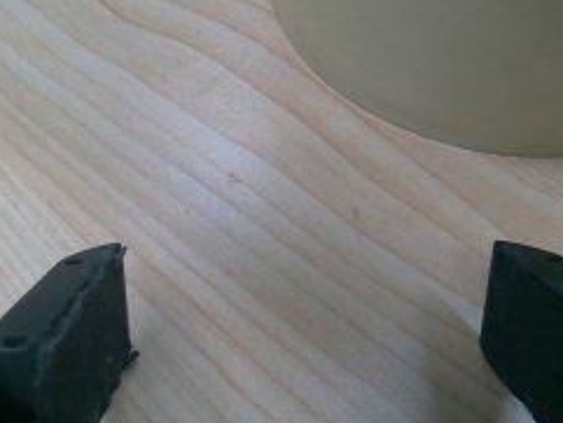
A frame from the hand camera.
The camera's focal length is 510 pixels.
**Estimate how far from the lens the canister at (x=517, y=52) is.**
10.7 centimetres

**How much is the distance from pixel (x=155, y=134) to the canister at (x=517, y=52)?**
8.5 centimetres

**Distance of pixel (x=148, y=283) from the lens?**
10.8 centimetres

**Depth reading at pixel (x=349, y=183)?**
12.5 centimetres

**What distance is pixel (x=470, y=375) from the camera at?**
10.1 centimetres

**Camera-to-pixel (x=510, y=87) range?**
11.4 centimetres

